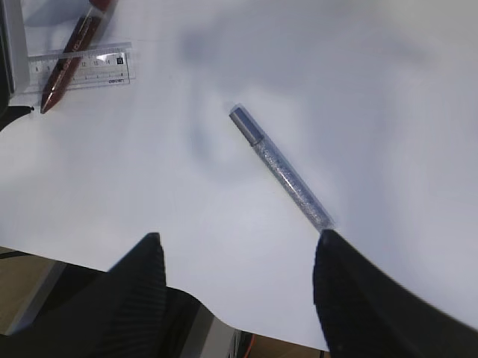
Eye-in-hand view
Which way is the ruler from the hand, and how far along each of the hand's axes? left 10.5 cm, up 2.2 cm and forward 21.8 cm
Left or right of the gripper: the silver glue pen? right
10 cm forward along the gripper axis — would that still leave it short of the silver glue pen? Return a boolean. true
